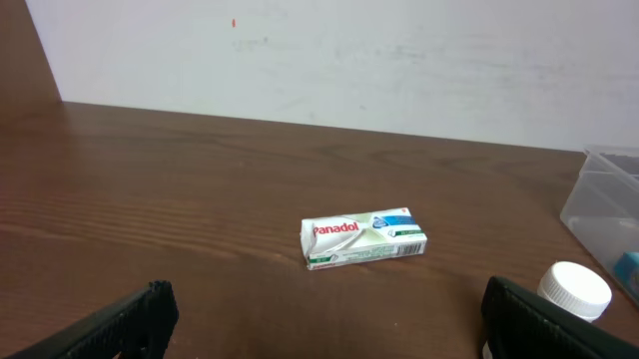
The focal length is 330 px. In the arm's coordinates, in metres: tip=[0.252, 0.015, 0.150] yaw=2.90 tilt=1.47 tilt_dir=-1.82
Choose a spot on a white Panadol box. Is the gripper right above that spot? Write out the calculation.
White Panadol box: at (349, 238)
Spot straight below the gripper: below the picture
Offset right in the picture ≈ 0.040 m
Offset up in the picture ≈ 0.177 m
Picture right, in the arm's axes = (cos(yaw), sin(yaw)) = (cos(2.90), sin(2.90)) = (-0.971, 0.239)
Picture up, in the arm's axes = (-sin(yaw), cos(yaw)) = (-0.239, -0.971)
Move = offset right × picture right + offset up × picture up = 0.040 × (-0.971, 0.239) + 0.177 × (-0.239, -0.971) = (-0.081, -0.162) m
Target = tip + move = (0.252, 0.015) + (-0.081, -0.162) = (0.171, -0.147) m
Distance to move = √((-0.081)² + (-0.162)²) = 0.181 m
Lined up (within 0.02 m)? 0.181 ≥ 0.02, so no
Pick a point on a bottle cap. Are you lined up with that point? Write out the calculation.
Bottle cap: at (573, 287)
Spot straight below the gripper: below the picture
Offset right in the picture ≈ 0.143 m
Offset up in the picture ≈ 0.056 m
Picture right, in the arm's axes = (cos(yaw), sin(yaw)) = (cos(2.90), sin(2.90)) = (-0.971, 0.239)
Picture up, in the arm's axes = (-sin(yaw), cos(yaw)) = (-0.239, -0.971)
Move = offset right × picture right + offset up × picture up = 0.143 × (-0.971, 0.239) + 0.056 × (-0.239, -0.971) = (-0.152, -0.020) m
Target = tip + move = (0.252, 0.015) + (-0.152, -0.020) = (0.100, -0.005) m
Distance to move = √((-0.152)² + (-0.020)²) = 0.153 m
Lined up (within 0.02 m)? 0.153 ≥ 0.02, so no
